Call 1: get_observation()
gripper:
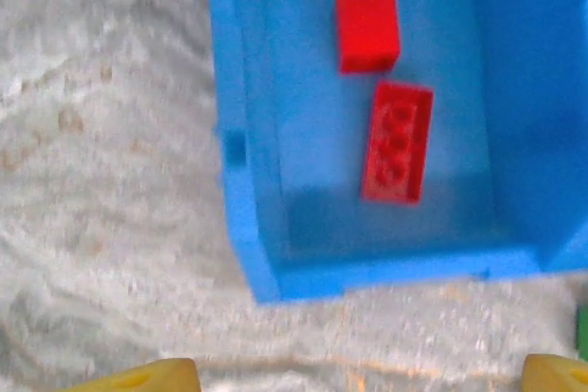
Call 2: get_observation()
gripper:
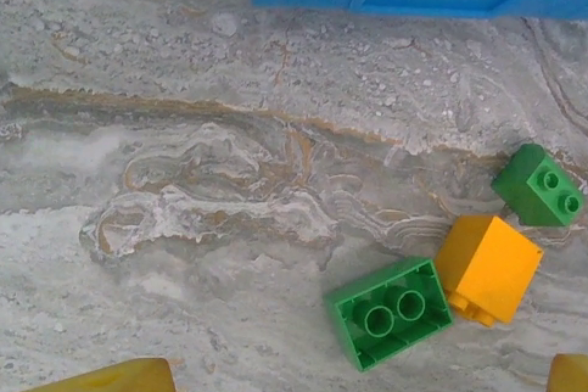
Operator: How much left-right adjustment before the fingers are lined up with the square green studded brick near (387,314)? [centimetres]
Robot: right 1.3 centimeters
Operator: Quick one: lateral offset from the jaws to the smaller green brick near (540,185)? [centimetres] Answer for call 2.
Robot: right 8.5 centimeters
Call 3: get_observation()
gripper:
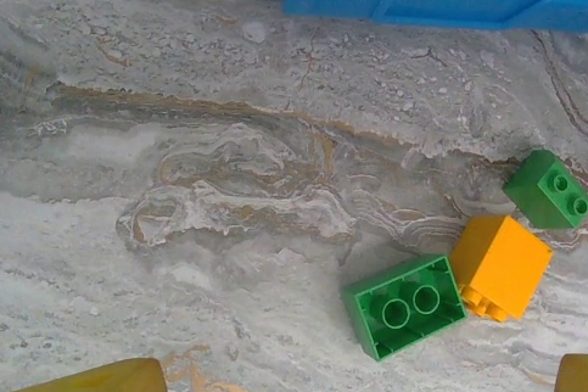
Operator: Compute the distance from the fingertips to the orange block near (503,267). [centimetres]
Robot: 14.4 centimeters
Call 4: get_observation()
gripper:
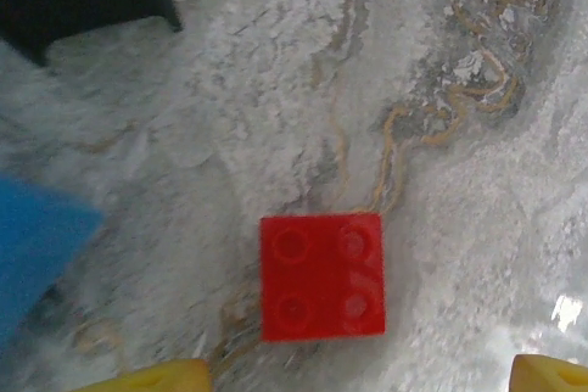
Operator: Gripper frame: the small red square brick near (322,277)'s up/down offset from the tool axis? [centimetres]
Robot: up 0.3 centimeters
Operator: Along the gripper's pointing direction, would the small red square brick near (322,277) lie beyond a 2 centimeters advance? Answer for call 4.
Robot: yes
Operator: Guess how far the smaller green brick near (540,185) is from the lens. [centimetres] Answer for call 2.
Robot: 22.1 centimeters
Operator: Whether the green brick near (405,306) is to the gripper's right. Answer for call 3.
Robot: yes
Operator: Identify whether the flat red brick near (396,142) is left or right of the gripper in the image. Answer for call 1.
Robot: right
